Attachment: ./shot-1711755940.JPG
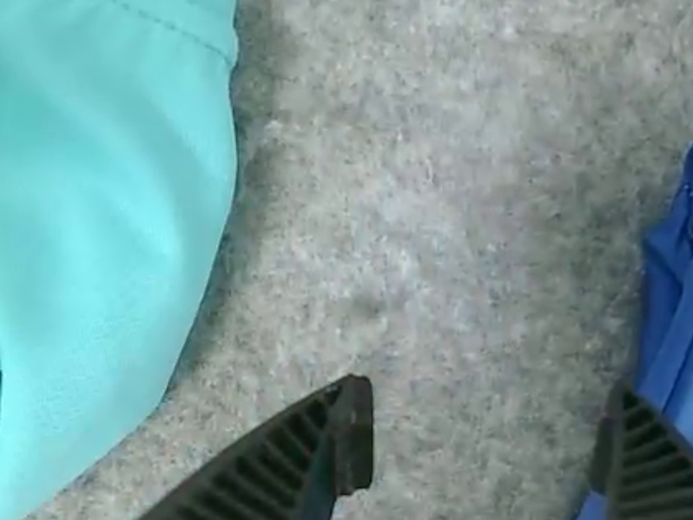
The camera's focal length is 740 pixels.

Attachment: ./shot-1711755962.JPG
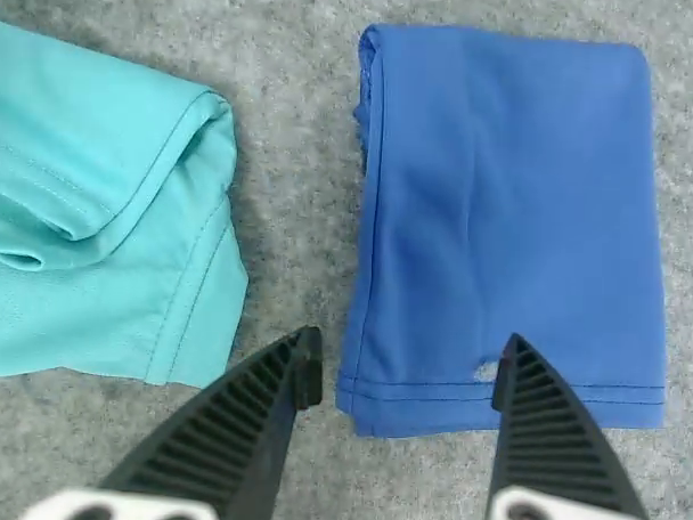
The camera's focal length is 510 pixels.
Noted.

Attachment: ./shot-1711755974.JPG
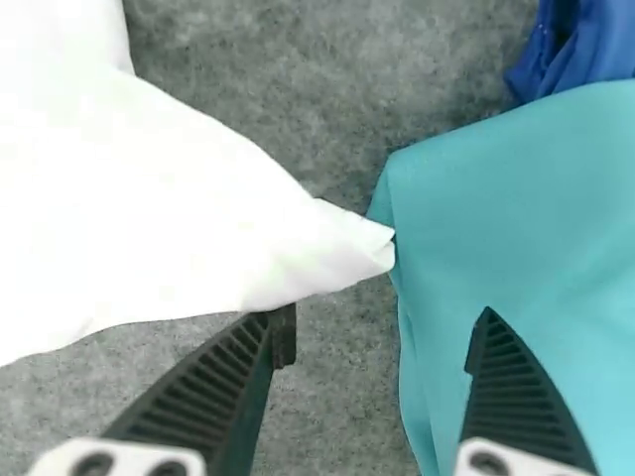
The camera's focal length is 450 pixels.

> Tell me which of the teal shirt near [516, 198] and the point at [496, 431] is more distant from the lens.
The teal shirt near [516, 198], it's more distant.
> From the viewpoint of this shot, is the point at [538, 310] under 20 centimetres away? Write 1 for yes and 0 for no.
1
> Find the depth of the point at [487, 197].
Around 13.1 centimetres.
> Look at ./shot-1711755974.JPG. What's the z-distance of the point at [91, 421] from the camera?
Roughly 17.7 centimetres.
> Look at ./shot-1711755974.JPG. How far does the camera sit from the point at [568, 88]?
Roughly 12.3 centimetres.
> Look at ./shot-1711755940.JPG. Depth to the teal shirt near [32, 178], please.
It's about 16.7 centimetres away.
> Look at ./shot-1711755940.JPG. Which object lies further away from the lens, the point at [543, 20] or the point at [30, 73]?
My answer is the point at [543, 20].
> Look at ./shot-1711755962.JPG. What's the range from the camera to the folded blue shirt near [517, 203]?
It's 22.5 centimetres away.
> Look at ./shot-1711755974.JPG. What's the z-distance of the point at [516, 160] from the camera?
Somewhere near 12.7 centimetres.
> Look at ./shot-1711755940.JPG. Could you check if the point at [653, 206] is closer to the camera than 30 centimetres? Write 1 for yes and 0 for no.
1
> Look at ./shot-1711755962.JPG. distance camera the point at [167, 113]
About 18.8 centimetres from the camera.
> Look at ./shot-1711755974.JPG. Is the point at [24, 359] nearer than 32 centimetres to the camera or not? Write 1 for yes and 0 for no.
1
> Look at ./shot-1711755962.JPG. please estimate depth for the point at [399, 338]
That's 21.0 centimetres.
